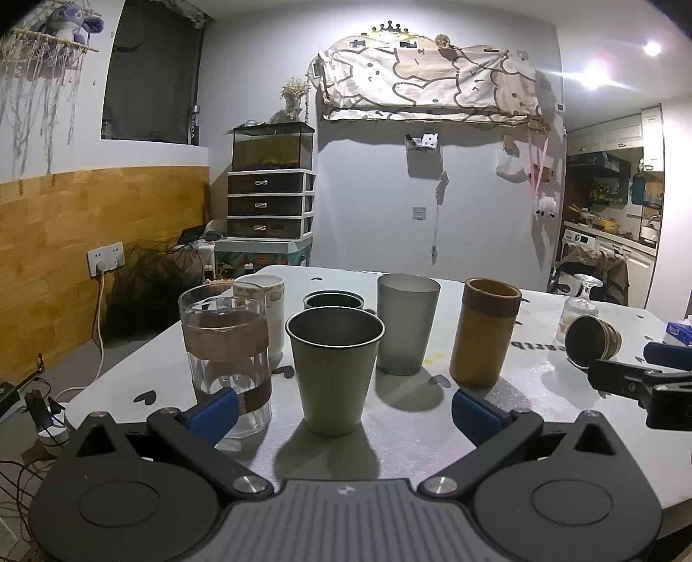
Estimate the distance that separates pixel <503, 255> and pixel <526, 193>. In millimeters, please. 299 millimeters
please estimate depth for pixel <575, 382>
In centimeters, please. 36.3 centimeters
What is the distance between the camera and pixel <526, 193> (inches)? 45.4 inches
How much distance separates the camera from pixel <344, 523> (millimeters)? 51 millimeters
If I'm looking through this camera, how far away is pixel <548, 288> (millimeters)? 1288 millimeters
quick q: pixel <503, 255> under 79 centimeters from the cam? no
